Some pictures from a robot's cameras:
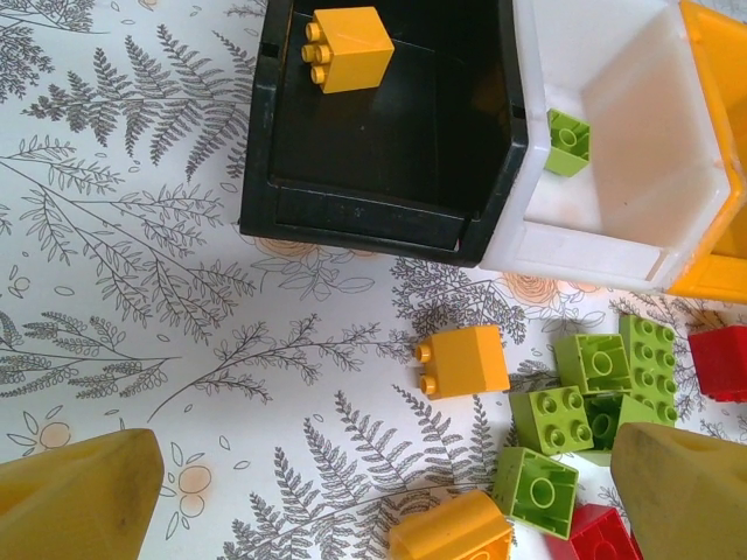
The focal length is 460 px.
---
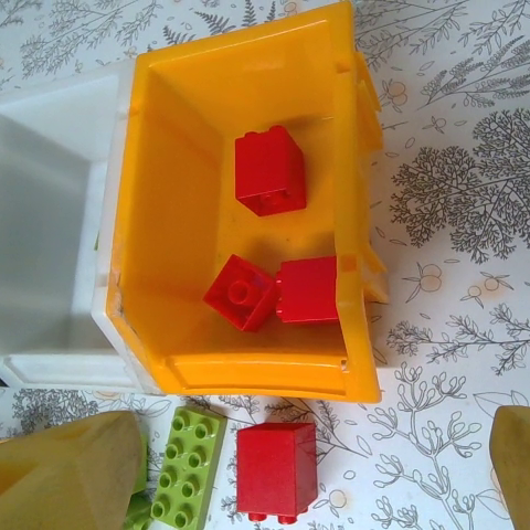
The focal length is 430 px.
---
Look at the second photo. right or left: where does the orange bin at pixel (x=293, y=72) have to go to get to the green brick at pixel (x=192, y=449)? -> Left
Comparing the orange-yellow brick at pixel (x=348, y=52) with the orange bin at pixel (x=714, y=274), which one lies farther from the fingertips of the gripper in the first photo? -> The orange bin
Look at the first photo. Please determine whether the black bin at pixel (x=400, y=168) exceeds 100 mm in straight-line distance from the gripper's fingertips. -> Yes
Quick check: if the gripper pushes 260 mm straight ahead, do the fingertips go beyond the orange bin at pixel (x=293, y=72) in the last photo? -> Yes
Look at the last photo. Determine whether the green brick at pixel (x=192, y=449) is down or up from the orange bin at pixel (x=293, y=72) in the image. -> Down
